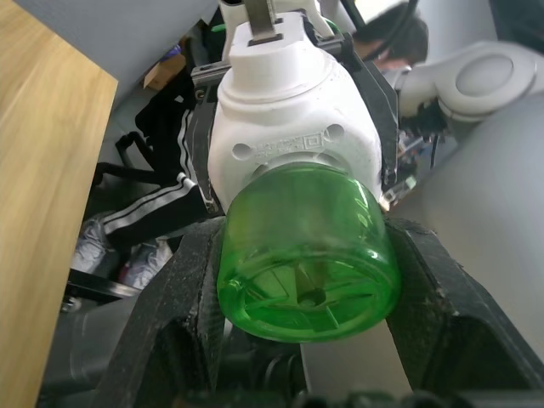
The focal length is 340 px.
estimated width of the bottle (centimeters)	3.8
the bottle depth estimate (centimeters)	6.8
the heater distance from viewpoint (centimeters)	9.3
